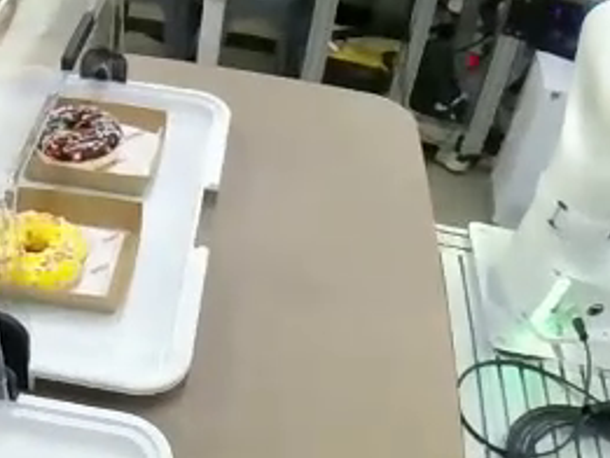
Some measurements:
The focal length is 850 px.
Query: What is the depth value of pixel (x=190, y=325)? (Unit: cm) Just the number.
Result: 69.7
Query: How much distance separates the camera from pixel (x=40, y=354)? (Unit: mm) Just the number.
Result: 654
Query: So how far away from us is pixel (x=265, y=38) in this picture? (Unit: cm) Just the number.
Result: 307.6
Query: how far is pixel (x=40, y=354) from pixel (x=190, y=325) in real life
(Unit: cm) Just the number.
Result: 12.6
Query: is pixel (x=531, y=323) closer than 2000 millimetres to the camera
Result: Yep.
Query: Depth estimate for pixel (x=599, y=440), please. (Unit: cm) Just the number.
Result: 93.3
